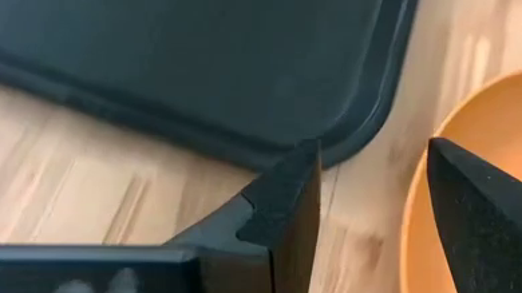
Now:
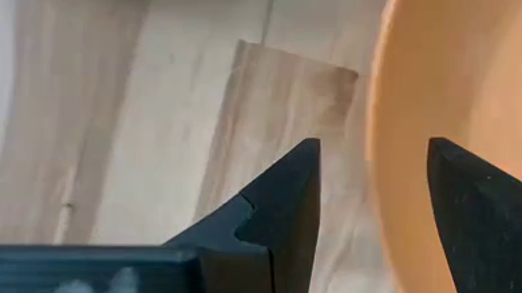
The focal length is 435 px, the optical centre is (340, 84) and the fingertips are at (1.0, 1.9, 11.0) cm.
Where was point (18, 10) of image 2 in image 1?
[183, 194]
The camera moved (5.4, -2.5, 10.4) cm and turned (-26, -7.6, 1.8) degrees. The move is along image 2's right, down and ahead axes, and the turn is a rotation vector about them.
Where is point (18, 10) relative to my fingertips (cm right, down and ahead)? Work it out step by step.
In image 1: (183, 194)
Lens distortion: small
Corrected for the turn = (183, 194) rotated by (26, 7.6, -1.8) degrees = (248, -4)
Parallax in x = 248 - 18 = 230 px
Pixels from centre = 248 - 340 = -92 px
Depth = (focal length * move right - pixels from centre * move ahead) / parallax = (435 * 5.4 - (-92) * 10.4) / 230 = (2349 - (-956.8)) / 230 = 3305.8 / 230 = 14.4 cm
Right of the camera = (x - centre x) * depth / focal length = (18 - 340) * 14.4 / 435 = -10.7 cm
Down from the camera = (y - centre y) * depth / focal length = (10 - 84) * 14.4 / 435 = -2.4 cm
Offset = (right, down, depth) - fingertips = (-10.7, -2.4, 14.4) - (1.0, 1.9, 11.0) = (-11.7, -4.3, 3.4) cm
If I closed now, would that point be between the fingertips? no
